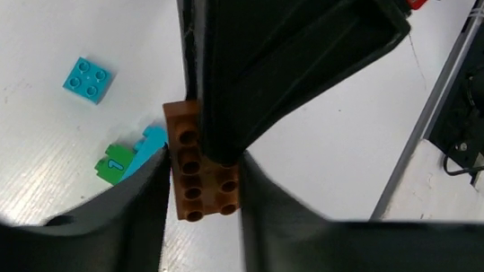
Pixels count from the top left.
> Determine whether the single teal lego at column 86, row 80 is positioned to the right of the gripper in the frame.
No.
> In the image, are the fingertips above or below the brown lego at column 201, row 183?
Above.
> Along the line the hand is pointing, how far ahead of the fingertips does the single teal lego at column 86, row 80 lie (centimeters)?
13.8 centimeters.
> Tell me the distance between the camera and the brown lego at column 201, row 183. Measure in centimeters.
14.8 centimeters.
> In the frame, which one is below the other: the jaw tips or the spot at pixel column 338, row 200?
The spot at pixel column 338, row 200.
